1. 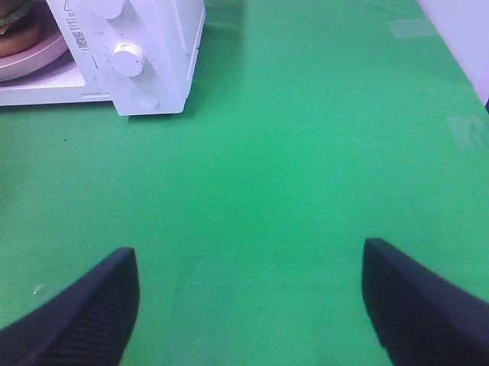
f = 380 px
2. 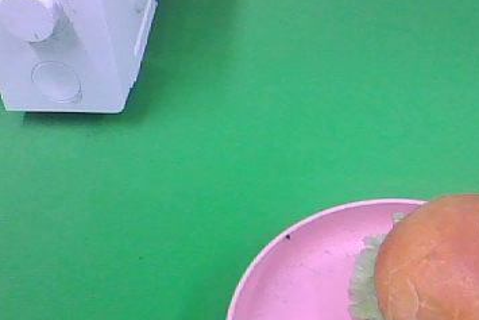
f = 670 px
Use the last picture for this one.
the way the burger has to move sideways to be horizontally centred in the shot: left.
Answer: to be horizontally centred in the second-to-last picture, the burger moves right.
